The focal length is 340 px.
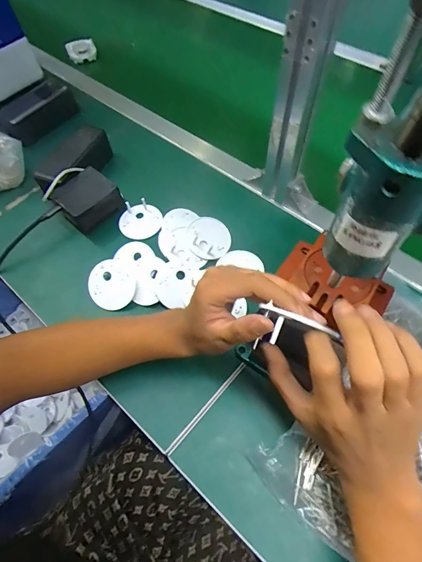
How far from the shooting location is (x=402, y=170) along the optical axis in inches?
6.41

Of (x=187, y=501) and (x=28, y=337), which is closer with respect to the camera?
(x=28, y=337)

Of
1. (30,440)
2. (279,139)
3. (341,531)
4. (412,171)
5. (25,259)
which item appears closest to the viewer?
(412,171)

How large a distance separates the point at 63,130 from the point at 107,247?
9.54 inches

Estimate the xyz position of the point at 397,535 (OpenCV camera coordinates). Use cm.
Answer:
(13.1, 17.9, 23.9)

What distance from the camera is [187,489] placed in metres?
0.43

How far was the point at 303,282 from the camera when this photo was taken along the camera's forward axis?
323 mm

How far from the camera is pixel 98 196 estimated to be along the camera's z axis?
45.8 cm

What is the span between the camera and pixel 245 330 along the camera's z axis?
0.25 m

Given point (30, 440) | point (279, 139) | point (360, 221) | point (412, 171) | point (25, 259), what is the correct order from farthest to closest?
point (30, 440), point (25, 259), point (279, 139), point (360, 221), point (412, 171)

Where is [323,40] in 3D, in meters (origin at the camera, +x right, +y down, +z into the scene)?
(0.107, -0.229, 0.323)

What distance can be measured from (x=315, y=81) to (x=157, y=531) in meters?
0.54

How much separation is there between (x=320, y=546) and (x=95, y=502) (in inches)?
10.01

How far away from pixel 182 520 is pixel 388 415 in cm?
33.6

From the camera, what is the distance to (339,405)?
0.22m

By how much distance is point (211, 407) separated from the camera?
0.37 metres

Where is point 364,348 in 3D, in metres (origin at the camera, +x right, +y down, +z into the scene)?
(0.092, 0.041, 0.204)

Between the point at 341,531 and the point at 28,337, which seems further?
the point at 28,337

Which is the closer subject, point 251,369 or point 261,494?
point 261,494

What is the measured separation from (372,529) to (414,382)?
0.396 ft

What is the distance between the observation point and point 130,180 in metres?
0.63

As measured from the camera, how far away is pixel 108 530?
0.39 m

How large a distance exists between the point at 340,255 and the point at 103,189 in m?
0.34
